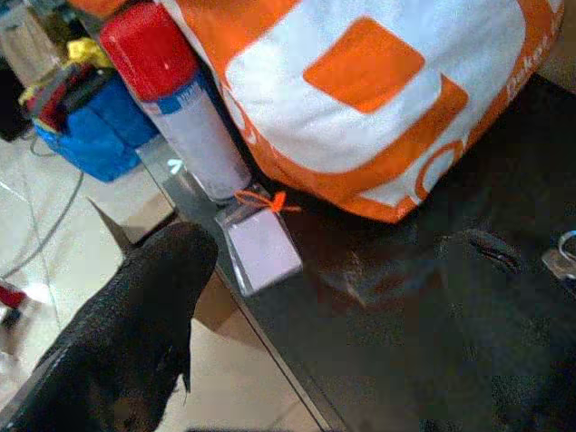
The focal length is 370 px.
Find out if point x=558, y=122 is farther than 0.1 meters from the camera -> Yes.
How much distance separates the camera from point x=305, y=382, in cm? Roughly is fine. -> 30 centimeters or so.
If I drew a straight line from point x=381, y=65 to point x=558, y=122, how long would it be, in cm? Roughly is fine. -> approx 24 centimeters
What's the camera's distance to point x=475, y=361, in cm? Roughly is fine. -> 8 centimeters from the camera.
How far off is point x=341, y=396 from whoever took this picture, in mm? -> The depth is 290 millimeters.
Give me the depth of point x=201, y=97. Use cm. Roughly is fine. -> That's 33 centimeters.
